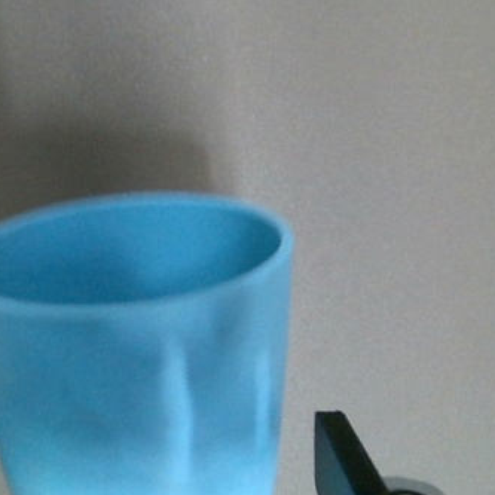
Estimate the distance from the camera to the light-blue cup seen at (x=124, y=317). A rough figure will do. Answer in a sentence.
From the viewpoint of this photo, the light-blue cup is 11 centimetres away.
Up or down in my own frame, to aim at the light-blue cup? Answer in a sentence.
In the camera picture, the vertical way to aim at the light-blue cup is up.
